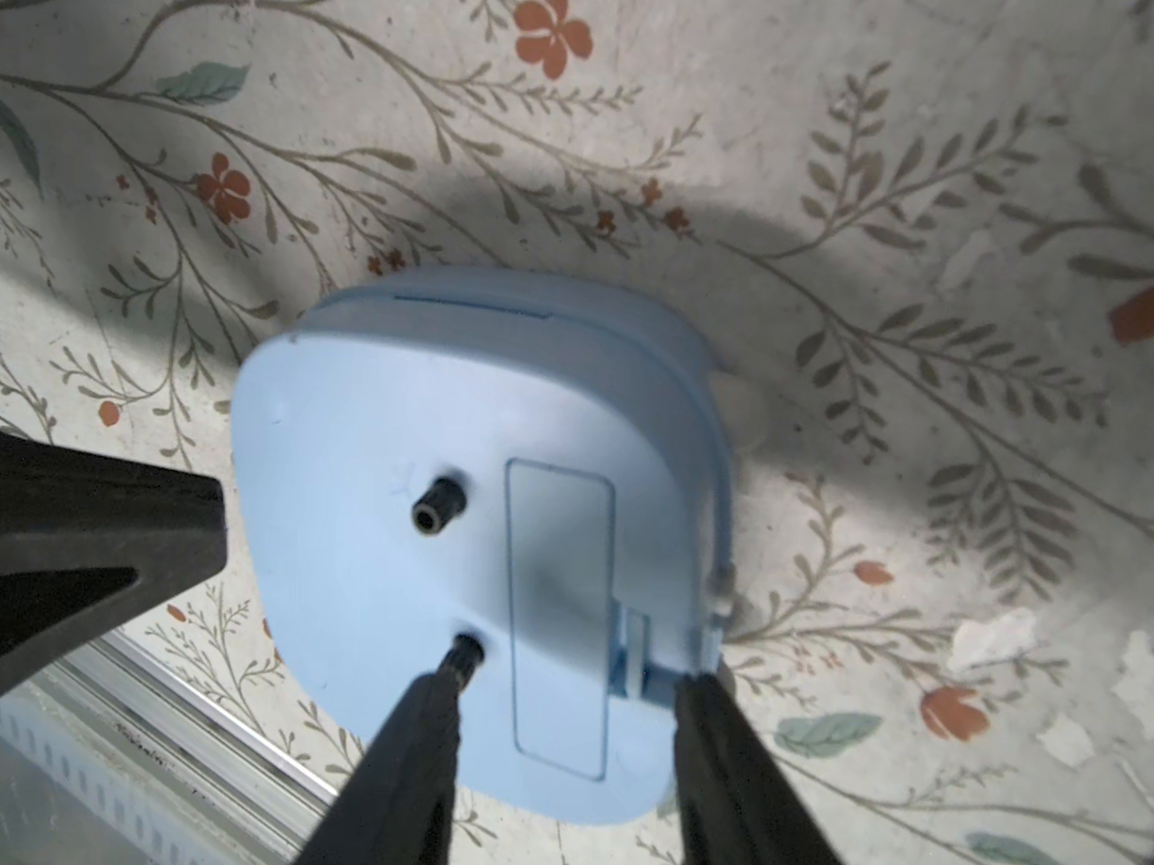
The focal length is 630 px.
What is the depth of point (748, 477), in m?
0.129
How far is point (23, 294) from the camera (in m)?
0.197
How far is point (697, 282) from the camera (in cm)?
12.0
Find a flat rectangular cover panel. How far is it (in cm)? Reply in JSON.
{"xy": [561, 615], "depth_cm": 10.8}
